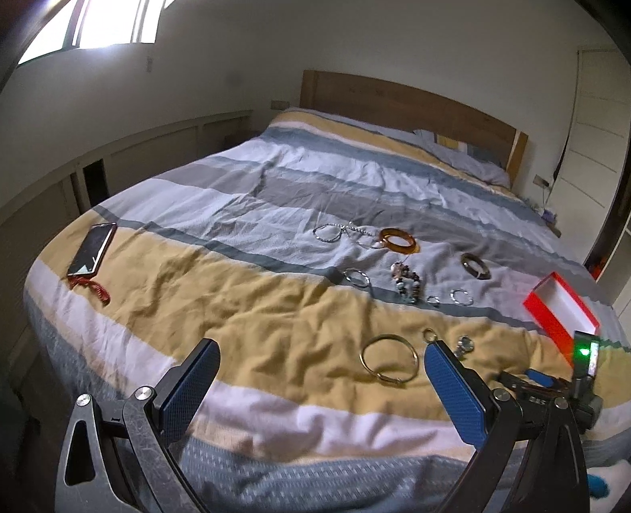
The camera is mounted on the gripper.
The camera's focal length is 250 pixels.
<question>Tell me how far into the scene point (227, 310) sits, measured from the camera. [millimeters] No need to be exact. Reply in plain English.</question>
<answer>About 287mm from the camera.</answer>
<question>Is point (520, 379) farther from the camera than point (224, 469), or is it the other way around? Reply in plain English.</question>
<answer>Point (520, 379) is further.</answer>
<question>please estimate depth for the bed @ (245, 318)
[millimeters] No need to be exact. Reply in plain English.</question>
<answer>The depth is 281mm.</answer>
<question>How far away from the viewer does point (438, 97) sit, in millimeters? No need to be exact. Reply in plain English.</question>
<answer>Roughly 1396mm.</answer>
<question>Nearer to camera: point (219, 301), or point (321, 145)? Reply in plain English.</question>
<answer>Point (219, 301) sits closer.</answer>
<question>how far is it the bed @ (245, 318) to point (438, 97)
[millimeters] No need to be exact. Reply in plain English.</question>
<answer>That's roughly 1956mm.</answer>
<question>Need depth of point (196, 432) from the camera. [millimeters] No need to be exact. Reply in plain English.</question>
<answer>Roughly 166mm.</answer>
